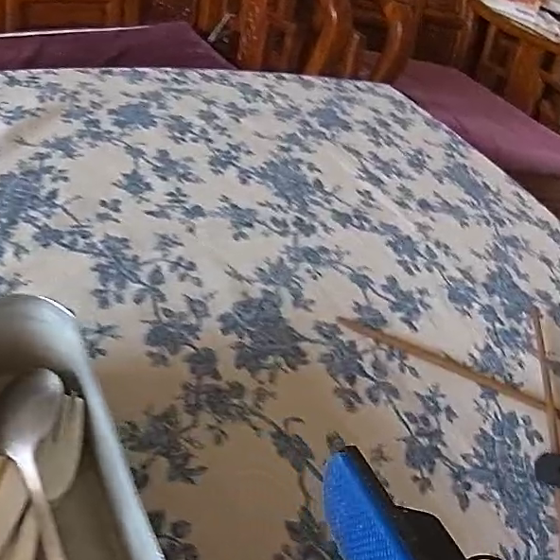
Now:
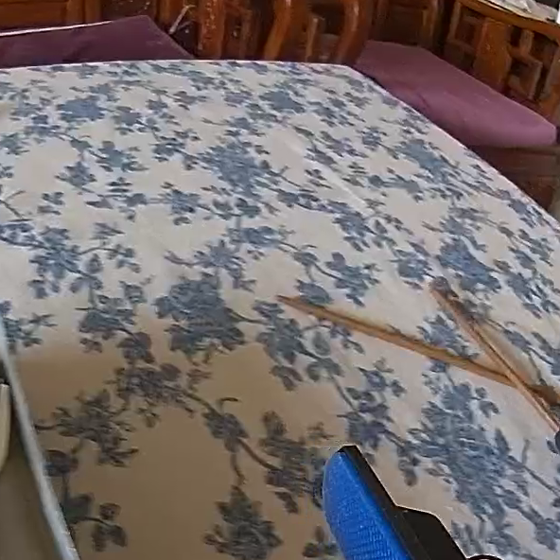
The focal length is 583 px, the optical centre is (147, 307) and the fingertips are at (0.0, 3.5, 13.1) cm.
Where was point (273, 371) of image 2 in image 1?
[336, 392]
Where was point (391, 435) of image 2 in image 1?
[445, 460]
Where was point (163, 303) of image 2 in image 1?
[226, 319]
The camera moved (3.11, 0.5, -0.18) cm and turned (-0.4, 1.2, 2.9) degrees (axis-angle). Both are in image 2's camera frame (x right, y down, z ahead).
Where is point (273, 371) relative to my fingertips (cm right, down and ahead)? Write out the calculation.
Match in image 1: (336, 392)
Lens distortion: too large to triangulate
Estimated depth ≈ 31.3 cm
Right of the camera = (x - centre x) × depth / focal length = (273 - 147) × 31.3 / 583 = 6.8 cm
Down from the camera = (y - centre y) × depth / focal length = (371 - 307) × 31.3 / 583 = 3.4 cm
Offset = (right, down, depth) - fingertips = (6.8, 3.4, 31.3) - (0.0, 3.5, 13.1) = (6.8, -0.1, 18.2) cm
Would the fingertips close on that exact spot? no
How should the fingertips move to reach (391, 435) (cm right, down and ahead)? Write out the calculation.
Match in image 1: (445, 460)
Lens distortion: too large to triangulate
Estimated depth ≈ 28.4 cm
Right of the camera ≈ 12.9 cm
Down from the camera ≈ 6.8 cm
Offset = (right, down, depth) - fingertips = (12.9, 6.8, 28.4) - (0.0, 3.5, 13.1) = (12.9, 3.3, 15.3) cm
Would the fingertips close on that exact spot? no
